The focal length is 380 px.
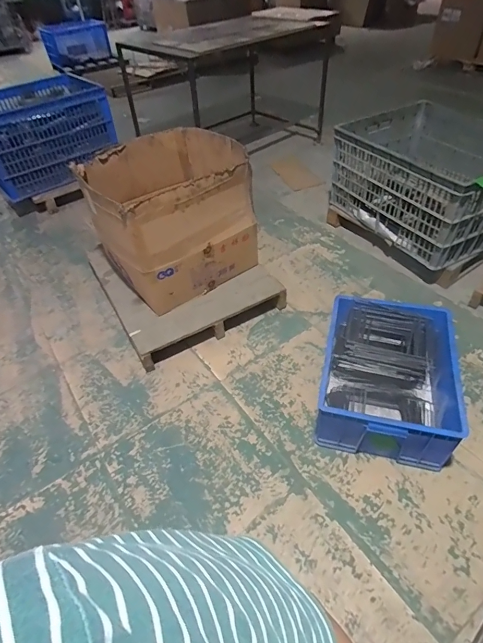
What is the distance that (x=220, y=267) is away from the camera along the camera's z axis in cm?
168.7

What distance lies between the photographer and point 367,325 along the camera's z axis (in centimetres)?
146.3

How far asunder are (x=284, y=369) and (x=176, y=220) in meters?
0.715

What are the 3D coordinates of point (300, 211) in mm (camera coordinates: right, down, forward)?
(362, -678, 2360)

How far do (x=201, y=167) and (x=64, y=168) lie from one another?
47.12 inches

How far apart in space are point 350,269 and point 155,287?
0.997m

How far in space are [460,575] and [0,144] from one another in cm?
288.4

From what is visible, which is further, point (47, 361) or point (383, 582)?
point (47, 361)

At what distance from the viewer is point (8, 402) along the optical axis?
149.7cm

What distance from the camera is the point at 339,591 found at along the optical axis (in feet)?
3.296

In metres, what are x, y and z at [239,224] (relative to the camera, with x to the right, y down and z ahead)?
(-0.010, -0.409, 1.614)

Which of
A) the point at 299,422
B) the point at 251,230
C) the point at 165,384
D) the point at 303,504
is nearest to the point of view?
the point at 303,504

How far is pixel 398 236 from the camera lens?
72.43 inches

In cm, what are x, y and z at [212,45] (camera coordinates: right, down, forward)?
(-17.0, -159.7, 220.5)

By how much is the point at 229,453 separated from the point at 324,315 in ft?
2.510

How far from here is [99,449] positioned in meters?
1.330

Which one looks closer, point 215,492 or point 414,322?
point 215,492

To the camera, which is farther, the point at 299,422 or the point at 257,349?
the point at 257,349

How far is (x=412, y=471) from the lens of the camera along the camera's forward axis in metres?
1.202

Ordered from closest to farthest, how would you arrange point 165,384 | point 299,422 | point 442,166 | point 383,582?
point 383,582 < point 299,422 < point 165,384 < point 442,166

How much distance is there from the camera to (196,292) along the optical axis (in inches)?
65.64

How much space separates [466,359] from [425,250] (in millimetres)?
541

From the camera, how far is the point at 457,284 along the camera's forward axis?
5.816 ft
